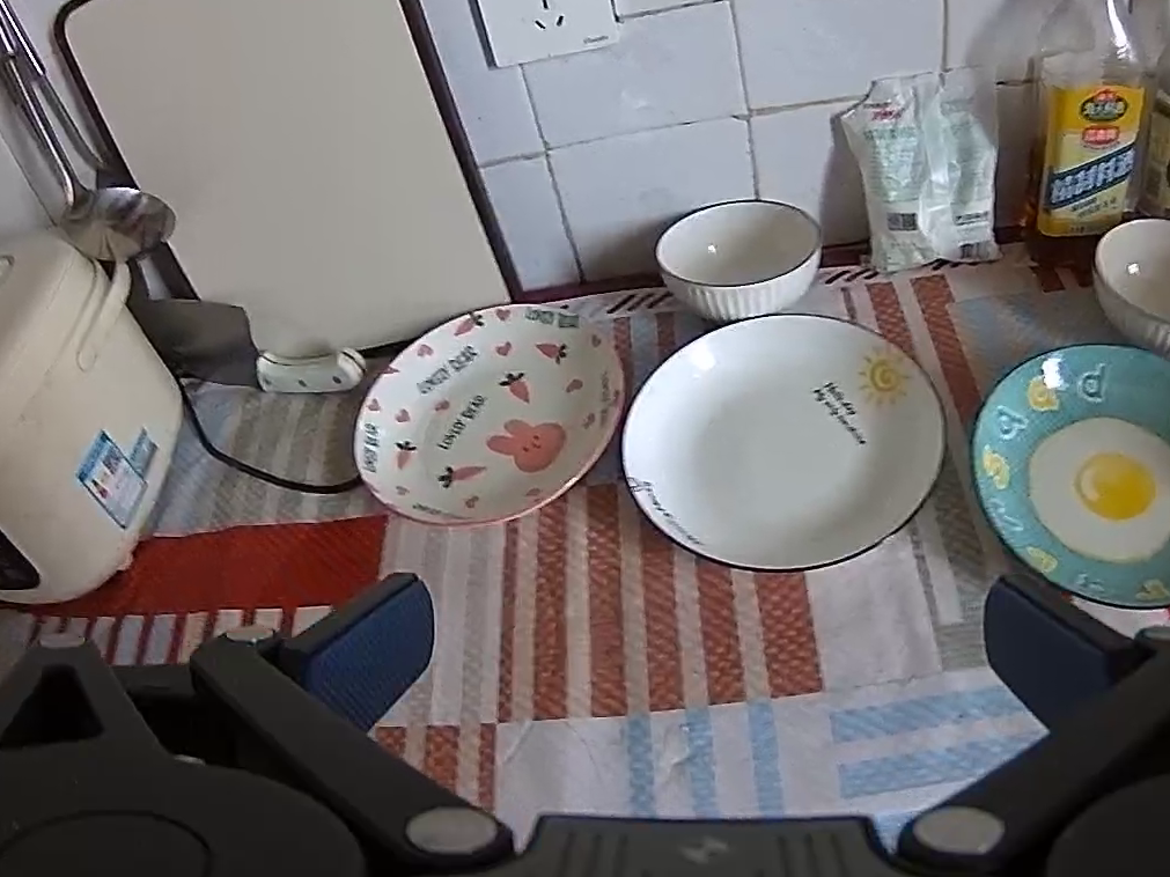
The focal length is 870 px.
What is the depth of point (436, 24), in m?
0.536
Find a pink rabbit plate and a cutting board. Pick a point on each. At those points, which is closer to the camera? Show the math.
Pink rabbit plate: at (500, 404), depth ~ 62.7 cm
Cutting board: at (262, 75), depth ~ 51.8 cm
Compare the depths: 51.8 < 62.7
Closer: cutting board
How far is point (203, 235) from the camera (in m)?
0.596
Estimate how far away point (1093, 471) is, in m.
0.511
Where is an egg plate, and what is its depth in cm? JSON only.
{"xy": [1117, 472], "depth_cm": 50.8}
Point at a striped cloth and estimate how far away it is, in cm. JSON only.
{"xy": [609, 670], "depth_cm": 48.0}
